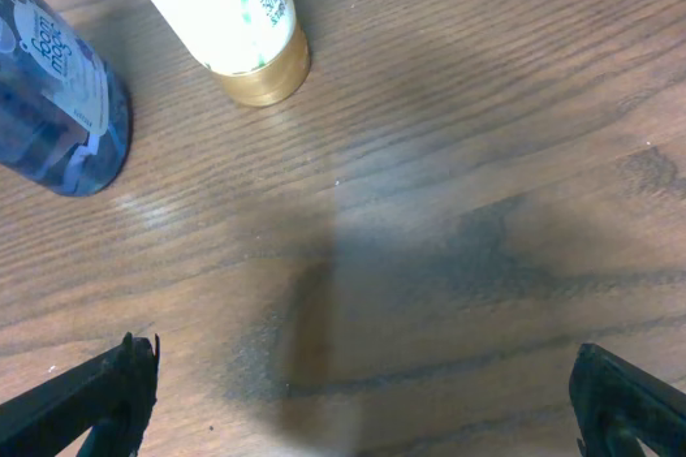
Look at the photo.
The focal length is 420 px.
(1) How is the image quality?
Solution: The picture is somewhat soft and blurry, with light reflecting off the surface.
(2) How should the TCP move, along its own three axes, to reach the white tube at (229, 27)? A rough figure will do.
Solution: Roughly 49 millimetres left, 71 millimetres up and 96 millimetres forward.
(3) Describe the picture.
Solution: A brown wood-grain surface with a blue bottle and a white tube with a gold end at the top left, and dark gripper fingers at the lower left and right edges.
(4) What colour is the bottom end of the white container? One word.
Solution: Gold
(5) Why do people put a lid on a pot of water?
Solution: A lid traps heat so the water boils faster.
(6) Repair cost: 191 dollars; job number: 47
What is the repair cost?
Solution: 191 dollars
